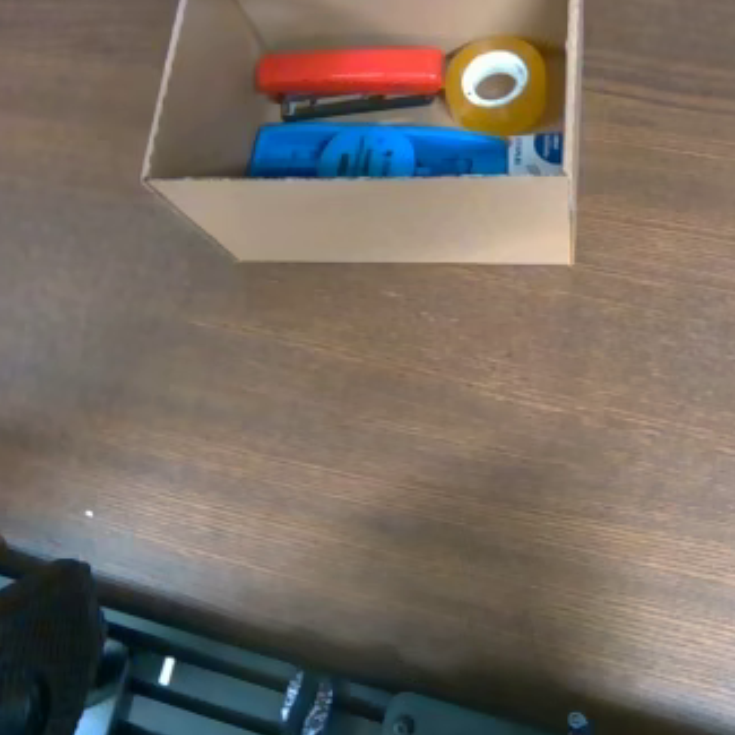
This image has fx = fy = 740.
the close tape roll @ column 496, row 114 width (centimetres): 5.5
